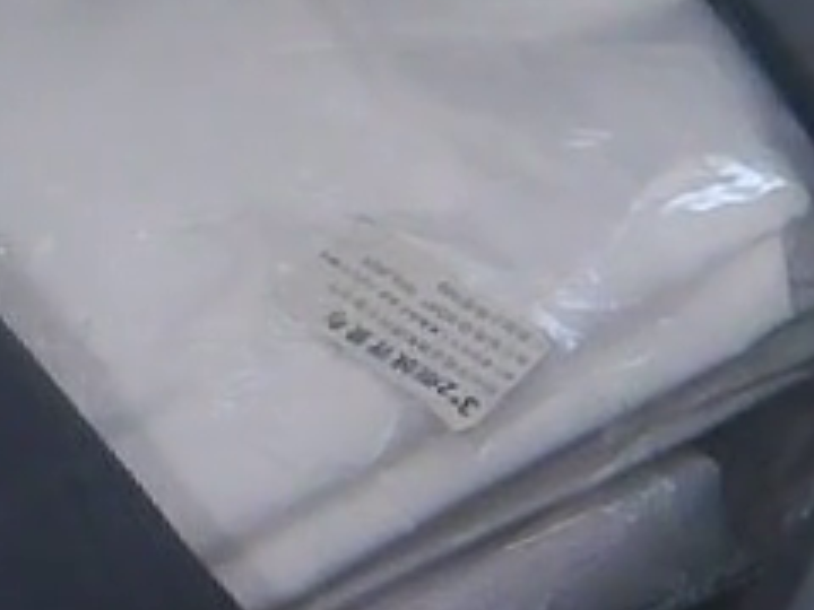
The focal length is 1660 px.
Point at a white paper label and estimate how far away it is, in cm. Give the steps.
Location: (378, 293)
Opposite edges: (318, 255), (510, 388)
Apparent span = √((510 − 318)² + (388 − 255)²) = 234 px
Physical span ≈ 4.7 cm
Depth = focal length × physical span / apparent span = 1660 × 4.7 / 234 = 33.3 cm
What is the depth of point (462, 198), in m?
0.35
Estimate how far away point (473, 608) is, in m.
0.32
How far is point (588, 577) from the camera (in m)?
0.33
